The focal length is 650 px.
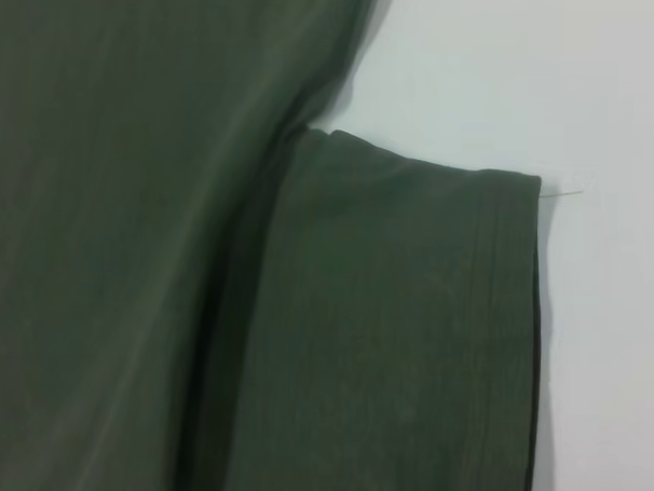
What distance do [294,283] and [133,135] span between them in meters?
0.10

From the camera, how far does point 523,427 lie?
210mm

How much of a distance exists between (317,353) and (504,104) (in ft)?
0.42

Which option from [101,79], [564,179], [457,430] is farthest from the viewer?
[101,79]

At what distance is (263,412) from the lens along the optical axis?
22.2 centimetres

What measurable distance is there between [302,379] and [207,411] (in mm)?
35

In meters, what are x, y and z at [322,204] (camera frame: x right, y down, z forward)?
(-0.002, -0.016, 0.259)

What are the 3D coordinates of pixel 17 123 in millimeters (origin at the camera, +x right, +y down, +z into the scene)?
(-138, -55, 296)

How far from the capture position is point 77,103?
0.30 meters

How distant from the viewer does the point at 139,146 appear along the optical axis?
0.28m

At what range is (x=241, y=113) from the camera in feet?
0.92

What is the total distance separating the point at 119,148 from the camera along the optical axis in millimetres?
285

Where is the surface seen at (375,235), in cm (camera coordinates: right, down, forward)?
(1.8, -0.4, 25.1)

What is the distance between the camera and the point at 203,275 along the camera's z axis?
24.7 centimetres

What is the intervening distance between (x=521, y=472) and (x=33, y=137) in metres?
0.24

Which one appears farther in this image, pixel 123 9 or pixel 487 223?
pixel 123 9

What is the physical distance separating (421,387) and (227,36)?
186 millimetres

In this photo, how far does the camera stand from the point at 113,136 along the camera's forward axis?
288 millimetres

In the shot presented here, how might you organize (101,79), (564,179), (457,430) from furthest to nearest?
1. (101,79)
2. (564,179)
3. (457,430)

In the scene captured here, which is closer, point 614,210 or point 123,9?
point 614,210

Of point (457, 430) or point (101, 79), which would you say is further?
point (101, 79)

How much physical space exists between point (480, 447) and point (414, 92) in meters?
0.15

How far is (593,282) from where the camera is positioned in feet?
0.76
